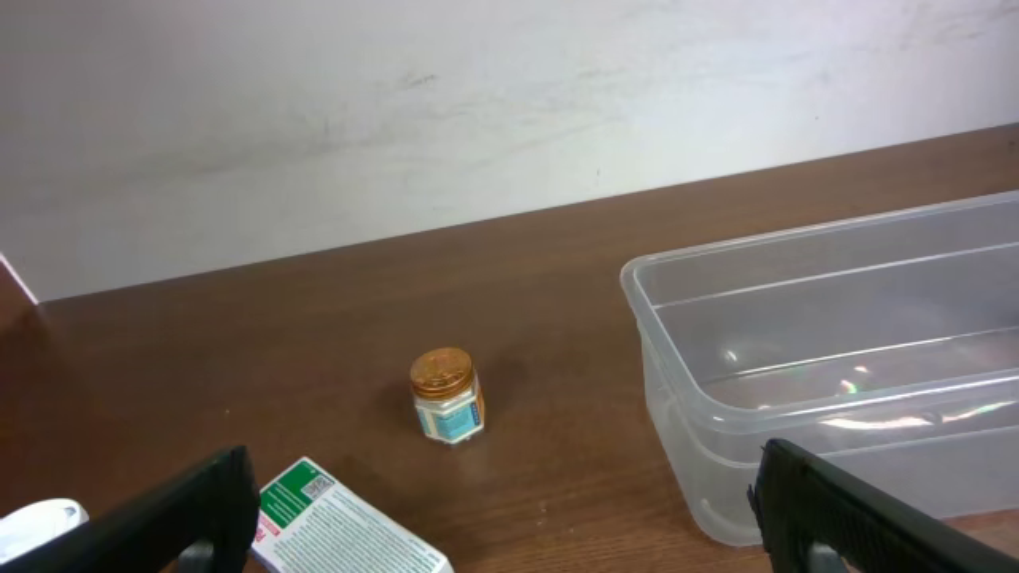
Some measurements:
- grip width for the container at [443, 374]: 4 centimetres.
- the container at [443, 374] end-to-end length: 6 centimetres.
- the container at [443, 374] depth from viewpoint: 31 centimetres.
